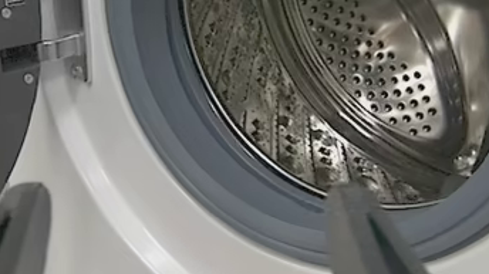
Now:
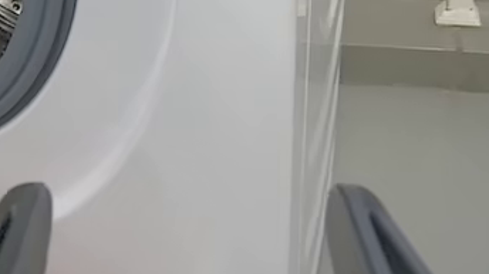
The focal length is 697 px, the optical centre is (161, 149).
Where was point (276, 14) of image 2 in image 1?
out of view
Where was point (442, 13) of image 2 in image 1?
out of view
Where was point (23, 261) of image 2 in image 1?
on the gripper
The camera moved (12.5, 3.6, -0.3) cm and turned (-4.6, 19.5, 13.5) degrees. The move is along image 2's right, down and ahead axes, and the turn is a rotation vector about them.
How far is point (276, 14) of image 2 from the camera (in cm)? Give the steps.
In image 1: out of view, so can't triangulate
Depth: about 37.9 cm
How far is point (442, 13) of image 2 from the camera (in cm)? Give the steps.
In image 1: out of view, so can't triangulate
Depth: about 129.1 cm
